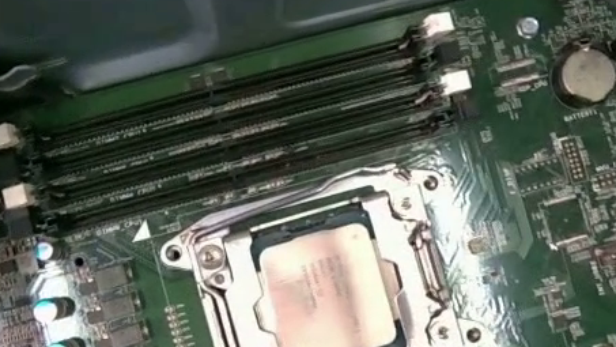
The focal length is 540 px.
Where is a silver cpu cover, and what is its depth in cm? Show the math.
Position in the image: (324, 295)
Endpoints: (209, 327), (441, 262)
Apparent size = √((441 − 209)² + (327 − 262)²) = 241 px
Real size ≈ 8.3 cm
Depth = focal length × real size / apparent size = 540 × 8.3 / 241 = 18.6 cm
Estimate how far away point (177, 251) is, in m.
0.189
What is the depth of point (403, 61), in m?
0.192
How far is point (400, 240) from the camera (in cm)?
18.6
